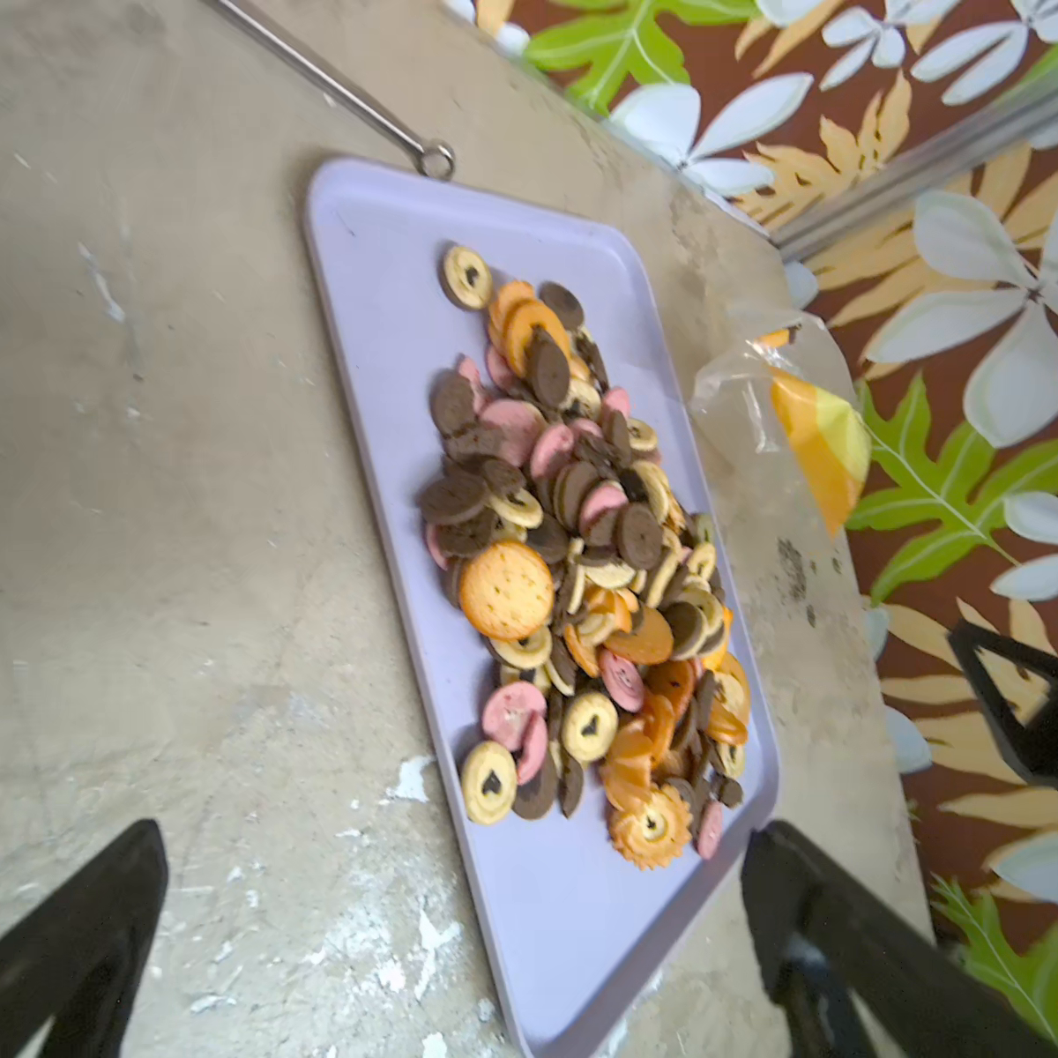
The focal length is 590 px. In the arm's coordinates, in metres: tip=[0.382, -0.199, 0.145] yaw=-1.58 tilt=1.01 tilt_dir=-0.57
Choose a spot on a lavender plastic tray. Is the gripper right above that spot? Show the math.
Lavender plastic tray: pixel (584, 920)
Where the gripper would land: (202, 801)
Offset right in the image ≈ 0.182 m
Offset up in the image ≈ -0.058 m
Image right, in the arm's axes = (cos(yaw), sin(yaw)) = (cos(-1.58), sin(-1.58)) = (-0.009, -1.000)
Image up, in the arm's axes = (-sin(yaw), cos(yaw)) = (1.000, -0.009)
Move = offset right · image right + offset up · image up = 0.182 · (-0.009, -1.000) + (-0.058) · (1.000, -0.009) = (-0.060, -0.181) m
New position = tip + move = (0.382, -0.199) + (-0.060, -0.181) = (0.322, -0.380) m
Distance to move = √((-0.060)² + (-0.181)²) = 0.191 m
Lined up (within 0.02 m)? 0.191 ≥ 0.02, so no
